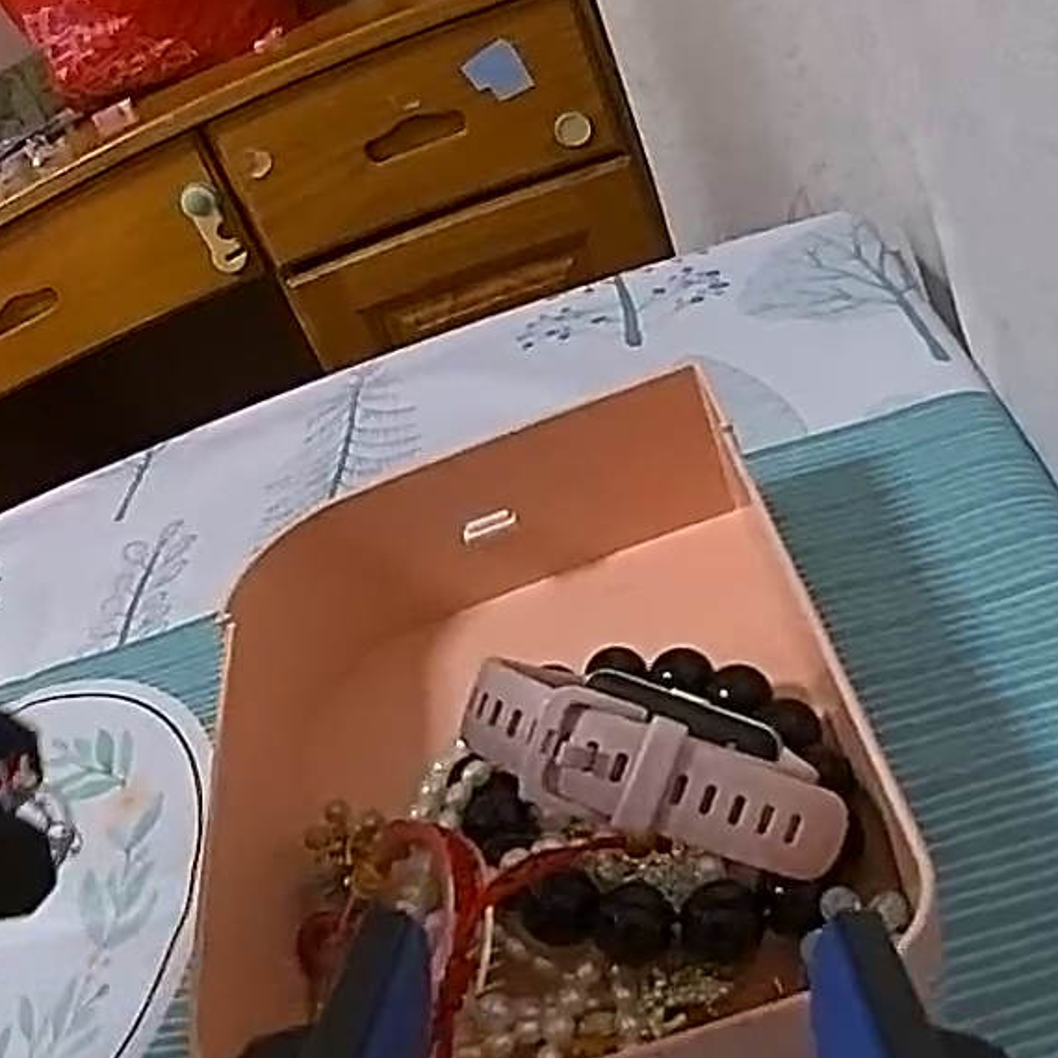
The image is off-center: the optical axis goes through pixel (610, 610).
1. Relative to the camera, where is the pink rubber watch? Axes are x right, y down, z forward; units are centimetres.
(0.7, 1.9, 17.9)
